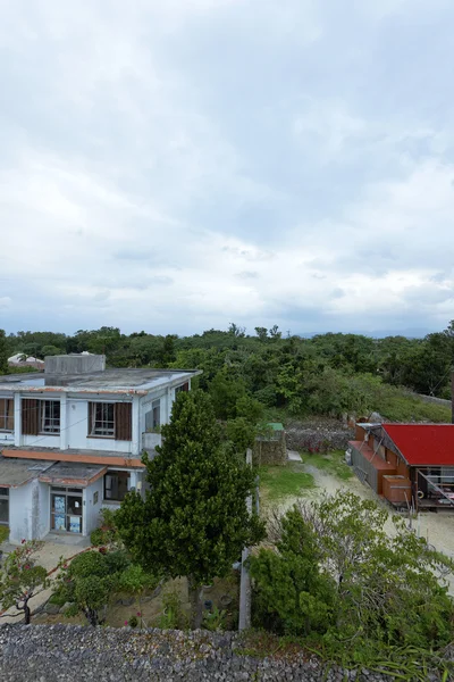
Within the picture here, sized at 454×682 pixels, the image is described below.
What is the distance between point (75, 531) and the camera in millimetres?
10422

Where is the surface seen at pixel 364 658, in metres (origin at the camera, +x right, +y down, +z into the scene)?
(1.88, 4.33, 4.93)

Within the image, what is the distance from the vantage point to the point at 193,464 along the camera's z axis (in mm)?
5785

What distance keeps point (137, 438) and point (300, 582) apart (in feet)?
22.7

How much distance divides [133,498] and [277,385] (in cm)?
1757

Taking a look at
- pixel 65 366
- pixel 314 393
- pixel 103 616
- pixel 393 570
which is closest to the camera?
pixel 393 570

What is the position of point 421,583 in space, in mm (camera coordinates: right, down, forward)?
(2808, 3496, 5207)

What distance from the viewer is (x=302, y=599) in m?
4.98

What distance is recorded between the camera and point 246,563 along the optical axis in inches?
243

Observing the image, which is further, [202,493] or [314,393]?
[314,393]

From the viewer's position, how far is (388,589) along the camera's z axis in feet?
17.8

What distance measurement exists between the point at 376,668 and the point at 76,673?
426 cm

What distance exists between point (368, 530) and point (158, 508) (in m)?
3.34

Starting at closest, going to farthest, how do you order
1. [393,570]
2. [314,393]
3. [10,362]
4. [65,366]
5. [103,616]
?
[393,570] → [103,616] → [65,366] → [314,393] → [10,362]

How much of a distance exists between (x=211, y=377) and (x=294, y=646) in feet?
62.6

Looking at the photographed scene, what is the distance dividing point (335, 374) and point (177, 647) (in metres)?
18.3

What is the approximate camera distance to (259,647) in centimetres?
548

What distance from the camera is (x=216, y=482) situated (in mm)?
5898

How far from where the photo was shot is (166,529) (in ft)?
18.2

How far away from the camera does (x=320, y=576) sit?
527 centimetres

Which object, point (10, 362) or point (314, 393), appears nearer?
point (314, 393)

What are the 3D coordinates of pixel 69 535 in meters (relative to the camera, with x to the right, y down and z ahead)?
(-4.51, 5.59, 10.36)

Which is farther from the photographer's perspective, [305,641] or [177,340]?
[177,340]
